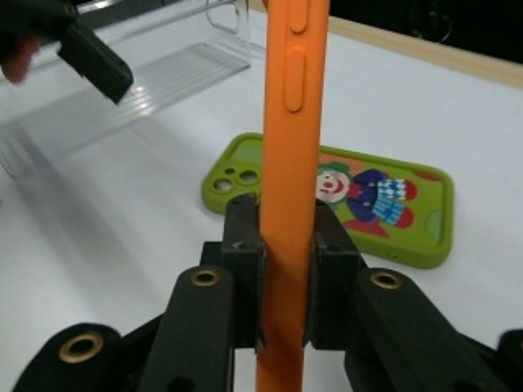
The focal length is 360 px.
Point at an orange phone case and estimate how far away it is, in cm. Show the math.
Position in the image: (290, 147)
Endpoints: (261, 195), (315, 196)
Size in the image = √((315 - 261)² + (196 - 195)²) = 54 px
Physical size ≈ 1.1 cm
Distance from the camera = focal length × physical size / size in the image = 360 × 1.1 / 54 = 7.3 cm
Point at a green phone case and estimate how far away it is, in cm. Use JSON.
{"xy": [375, 200], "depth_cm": 21.3}
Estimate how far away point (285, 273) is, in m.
0.080
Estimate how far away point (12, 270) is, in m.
0.211
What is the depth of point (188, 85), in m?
0.356
